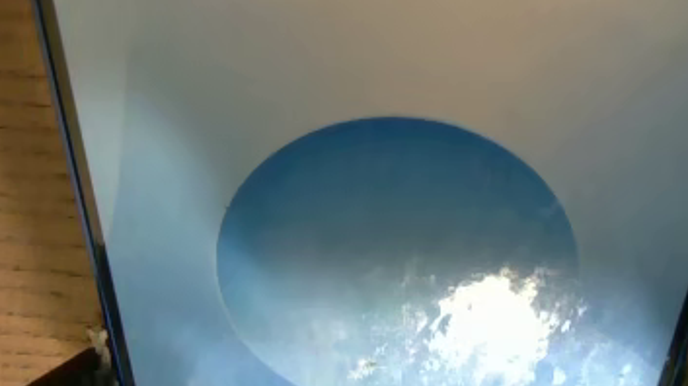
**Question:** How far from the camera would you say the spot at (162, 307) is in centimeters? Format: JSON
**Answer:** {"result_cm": 8.1}

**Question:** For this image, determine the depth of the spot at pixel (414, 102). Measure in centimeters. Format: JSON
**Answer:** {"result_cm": 6.5}

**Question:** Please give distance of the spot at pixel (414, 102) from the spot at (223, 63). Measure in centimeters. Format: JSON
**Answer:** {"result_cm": 2.0}

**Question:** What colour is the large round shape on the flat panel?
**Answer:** Blue

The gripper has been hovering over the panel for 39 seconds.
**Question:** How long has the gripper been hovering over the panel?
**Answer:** It has been hovering over the panel for 39 seconds.

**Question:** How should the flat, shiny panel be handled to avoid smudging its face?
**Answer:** Hold it by its edges

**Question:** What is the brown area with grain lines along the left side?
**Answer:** A wooden surface

